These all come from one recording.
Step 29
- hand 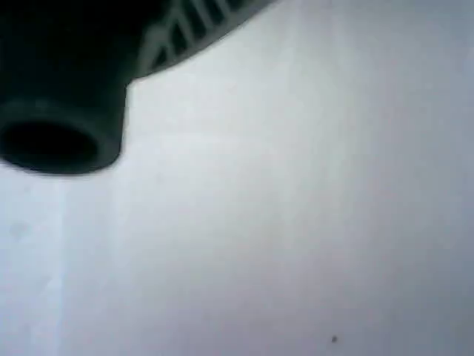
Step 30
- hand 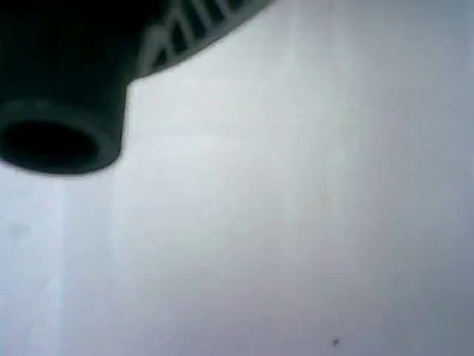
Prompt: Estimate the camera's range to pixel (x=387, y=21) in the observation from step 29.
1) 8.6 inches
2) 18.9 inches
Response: 1)

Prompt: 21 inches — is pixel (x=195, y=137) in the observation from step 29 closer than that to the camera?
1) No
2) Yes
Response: 2)

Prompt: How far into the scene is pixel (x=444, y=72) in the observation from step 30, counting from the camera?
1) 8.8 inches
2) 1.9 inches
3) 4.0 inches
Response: 1)

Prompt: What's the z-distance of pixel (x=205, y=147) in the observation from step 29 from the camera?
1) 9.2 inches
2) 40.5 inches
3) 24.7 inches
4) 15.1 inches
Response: 1)

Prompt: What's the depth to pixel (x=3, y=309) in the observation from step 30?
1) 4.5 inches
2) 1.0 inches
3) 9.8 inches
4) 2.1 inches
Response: 3)

